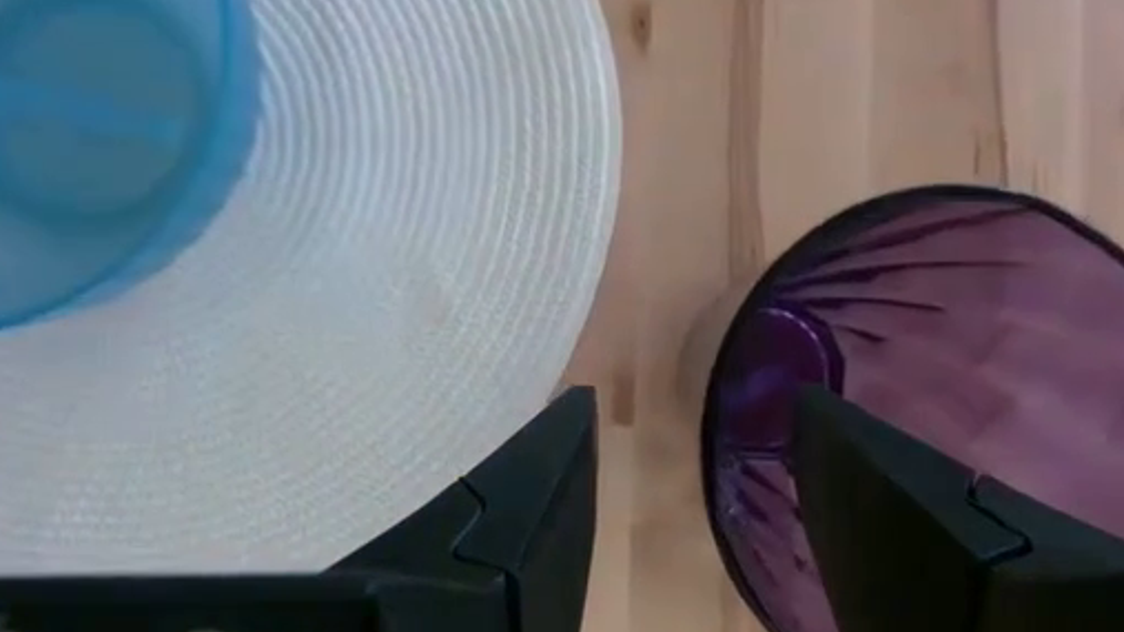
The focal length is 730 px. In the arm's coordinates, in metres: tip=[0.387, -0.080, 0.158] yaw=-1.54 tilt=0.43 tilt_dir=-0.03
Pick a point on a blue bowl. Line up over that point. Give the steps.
Blue bowl: pixel (96, 36)
Going straight down, the gripper lands at: (656, 381)
Error right in the picture: about -0.207 m
Error up in the picture: about 0.125 m
Picture right, in the arm's axes = (cos(yaw), sin(yaw)) = (cos(-1.54), sin(-1.54)) = (0.031, -1.000)
Picture up, in the arm's axes = (-sin(yaw), cos(yaw)) = (1.000, 0.031)
Move = error right * picture right + error up * picture up = -0.207 * (0.031, -1.000) + 0.125 * (1.000, 0.031) = (0.119, 0.211) m
New position = tip + move = (0.387, -0.080) + (0.119, 0.211) = (0.506, 0.131) m
Length of the move = sqrt(0.119^2 + 0.211^2) = 0.242 m
Lined up before the move (within 0.02 m)? 0.242 >= 0.02, so no
